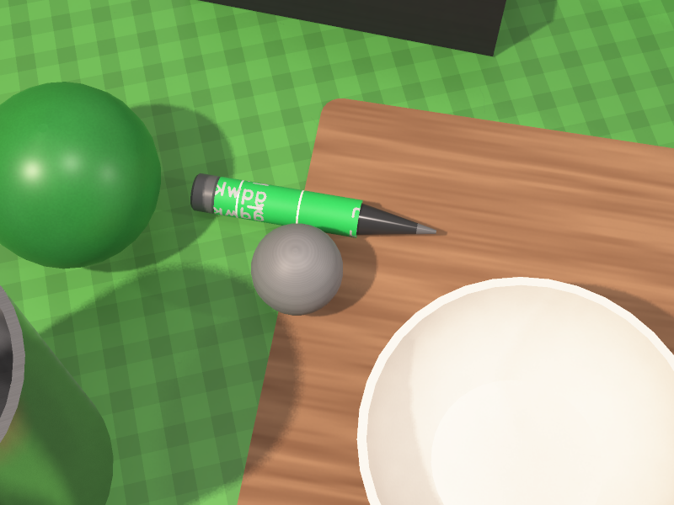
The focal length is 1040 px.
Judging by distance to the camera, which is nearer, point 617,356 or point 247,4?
point 617,356

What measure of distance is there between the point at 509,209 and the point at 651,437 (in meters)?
0.10

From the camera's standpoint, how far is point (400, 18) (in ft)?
1.39

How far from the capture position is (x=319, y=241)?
14.40 inches

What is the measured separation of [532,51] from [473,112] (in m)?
0.04

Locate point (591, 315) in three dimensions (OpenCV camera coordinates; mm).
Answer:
(87, 21, 355)

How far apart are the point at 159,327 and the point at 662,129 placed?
21.5 cm

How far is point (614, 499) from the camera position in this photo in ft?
1.15

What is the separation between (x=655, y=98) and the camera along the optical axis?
1.397 ft

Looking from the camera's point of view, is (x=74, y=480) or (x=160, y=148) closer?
(x=74, y=480)

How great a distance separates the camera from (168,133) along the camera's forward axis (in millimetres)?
419

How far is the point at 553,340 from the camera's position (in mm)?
367

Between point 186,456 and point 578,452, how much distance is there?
0.14m

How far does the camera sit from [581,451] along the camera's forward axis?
36.2 centimetres

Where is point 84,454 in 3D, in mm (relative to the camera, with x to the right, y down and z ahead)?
(-79, 63, 323)

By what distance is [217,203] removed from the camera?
39.2cm
